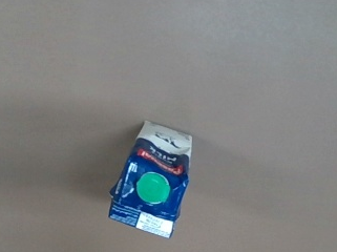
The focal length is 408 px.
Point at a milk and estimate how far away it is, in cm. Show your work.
Location: (150, 186)
Opposite edges: (124, 168), (185, 189)
Span in the image = sqrt((185 - 124)^2 + (189 - 168)^2) = 65 px
Physical span ≈ 6.9 cm
Distance from the camera = focal length * physical span / span in the image = 408 * 6.9 / 65 = 43.3 cm
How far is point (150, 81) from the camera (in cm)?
60.3
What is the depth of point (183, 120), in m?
0.614
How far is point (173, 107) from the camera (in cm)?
61.0
